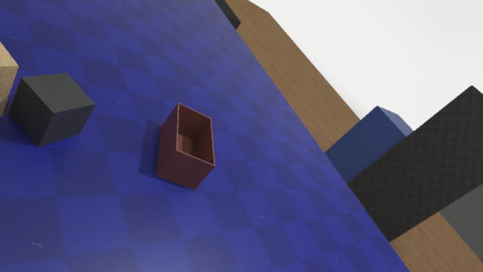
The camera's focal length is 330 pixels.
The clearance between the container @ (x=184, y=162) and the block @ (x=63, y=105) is 8.1cm.
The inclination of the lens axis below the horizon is 28°.
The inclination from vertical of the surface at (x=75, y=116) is 0°.
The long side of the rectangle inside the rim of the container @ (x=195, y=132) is 7.8cm.
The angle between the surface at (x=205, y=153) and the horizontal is 90°.
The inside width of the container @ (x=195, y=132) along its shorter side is 4.2cm.
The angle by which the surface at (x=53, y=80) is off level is 0°.
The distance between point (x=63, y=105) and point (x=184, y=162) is 11.8cm.
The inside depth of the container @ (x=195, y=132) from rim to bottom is 4.0cm.
